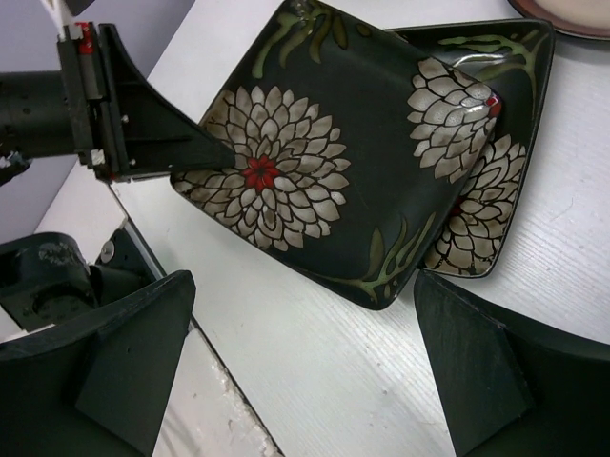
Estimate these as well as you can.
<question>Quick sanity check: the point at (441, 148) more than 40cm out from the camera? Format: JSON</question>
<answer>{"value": false}</answer>
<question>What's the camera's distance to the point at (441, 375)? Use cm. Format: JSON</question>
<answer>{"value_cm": 11.8}</answer>
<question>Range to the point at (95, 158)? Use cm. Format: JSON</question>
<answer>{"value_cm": 23.4}</answer>
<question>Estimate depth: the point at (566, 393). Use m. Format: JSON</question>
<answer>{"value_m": 0.061}</answer>
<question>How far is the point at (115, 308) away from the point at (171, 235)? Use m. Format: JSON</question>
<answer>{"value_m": 0.366}</answer>
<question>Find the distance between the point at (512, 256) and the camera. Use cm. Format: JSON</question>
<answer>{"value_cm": 26.0}</answer>
